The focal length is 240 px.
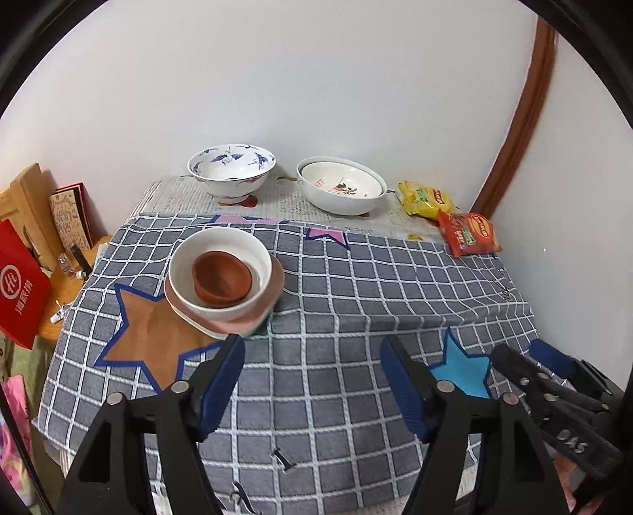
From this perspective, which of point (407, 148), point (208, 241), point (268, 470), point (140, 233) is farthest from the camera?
point (407, 148)

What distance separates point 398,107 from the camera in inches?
18.10

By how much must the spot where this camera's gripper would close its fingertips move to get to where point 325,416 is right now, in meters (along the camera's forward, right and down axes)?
(0.110, 0.015, 0.124)

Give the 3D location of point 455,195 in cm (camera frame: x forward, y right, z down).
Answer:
(66.8, 46.8, -26.1)

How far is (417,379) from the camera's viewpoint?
0.262 feet

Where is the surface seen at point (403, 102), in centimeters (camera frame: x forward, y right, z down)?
(44.9, 22.0, -41.9)

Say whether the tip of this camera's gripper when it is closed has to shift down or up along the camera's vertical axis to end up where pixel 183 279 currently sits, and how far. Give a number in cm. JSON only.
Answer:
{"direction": "up", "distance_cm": 3.0}

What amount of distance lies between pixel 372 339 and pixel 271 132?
485 mm

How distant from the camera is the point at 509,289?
1.404 ft

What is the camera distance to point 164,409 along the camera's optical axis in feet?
0.201

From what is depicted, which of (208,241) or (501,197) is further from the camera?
(501,197)

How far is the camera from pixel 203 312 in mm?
235

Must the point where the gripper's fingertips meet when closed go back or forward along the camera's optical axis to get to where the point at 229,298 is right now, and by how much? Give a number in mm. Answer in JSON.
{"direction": "forward", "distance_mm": 121}

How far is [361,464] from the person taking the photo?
207 mm

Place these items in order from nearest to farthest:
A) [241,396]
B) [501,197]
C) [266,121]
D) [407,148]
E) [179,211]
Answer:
[241,396] → [179,211] → [266,121] → [407,148] → [501,197]

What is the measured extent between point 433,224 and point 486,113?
0.401m

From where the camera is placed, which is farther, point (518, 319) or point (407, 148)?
point (407, 148)

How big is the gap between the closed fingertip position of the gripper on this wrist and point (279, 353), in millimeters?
167

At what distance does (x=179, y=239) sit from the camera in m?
0.358

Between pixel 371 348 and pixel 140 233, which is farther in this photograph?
pixel 140 233

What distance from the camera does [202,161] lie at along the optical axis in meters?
0.450

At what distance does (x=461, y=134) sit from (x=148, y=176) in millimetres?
864

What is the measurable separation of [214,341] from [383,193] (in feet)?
1.330

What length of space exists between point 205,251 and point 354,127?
0.451 meters

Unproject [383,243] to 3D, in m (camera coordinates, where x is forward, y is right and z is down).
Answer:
(0.453, 0.136, -0.062)

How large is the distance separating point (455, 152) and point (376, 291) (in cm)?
52.1

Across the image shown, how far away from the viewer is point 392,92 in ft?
1.415
